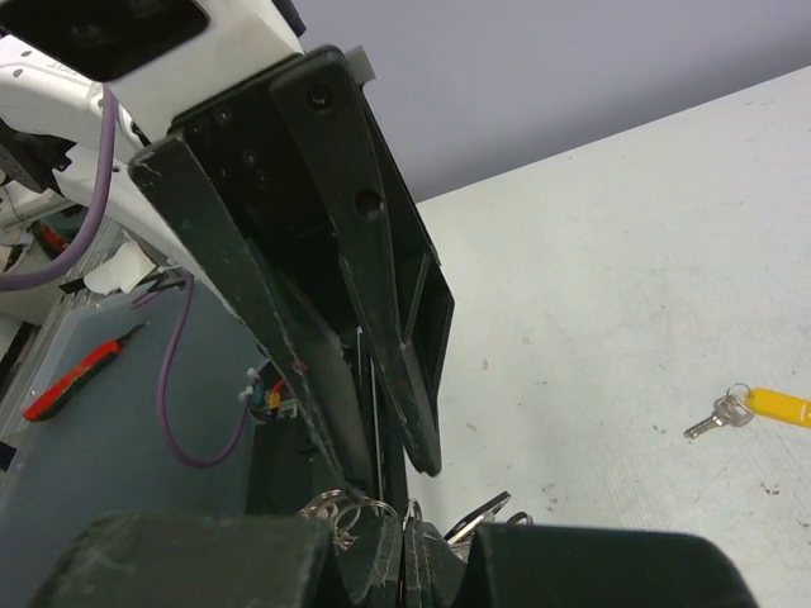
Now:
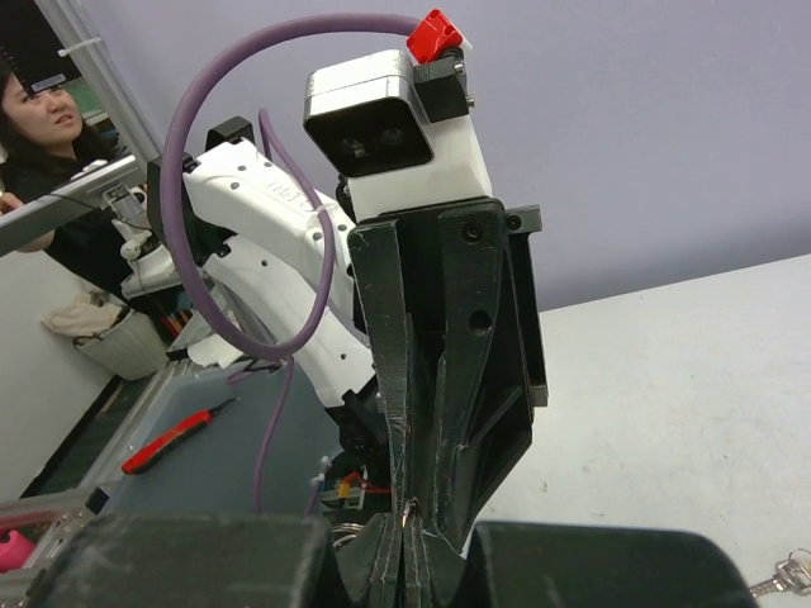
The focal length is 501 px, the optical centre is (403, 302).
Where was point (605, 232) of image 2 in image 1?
[527, 87]
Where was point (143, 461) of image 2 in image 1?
[48, 405]
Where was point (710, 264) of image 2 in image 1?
[637, 114]
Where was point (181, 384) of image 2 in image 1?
[82, 317]
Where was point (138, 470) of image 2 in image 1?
[44, 416]
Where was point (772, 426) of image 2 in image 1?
[706, 270]
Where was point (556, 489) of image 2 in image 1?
[497, 364]
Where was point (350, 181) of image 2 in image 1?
moved
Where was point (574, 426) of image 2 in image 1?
[510, 298]
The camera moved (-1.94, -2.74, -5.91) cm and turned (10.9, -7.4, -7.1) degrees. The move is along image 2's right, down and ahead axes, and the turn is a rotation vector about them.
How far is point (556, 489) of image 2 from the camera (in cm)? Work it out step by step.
Same point in image 1: (497, 364)
Lens distortion: small
With the camera's turn undone = (497, 364) rotated by (-10.9, 7.4, 7.1) degrees = (557, 485)
Disparity in y = 485 - 489 = -4 px, too small to triangulate
Depth ≈ 50.5 cm
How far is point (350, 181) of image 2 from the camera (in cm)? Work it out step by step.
Same point in image 1: it moved, so can't triangulate
Depth ≈ 20.8 cm
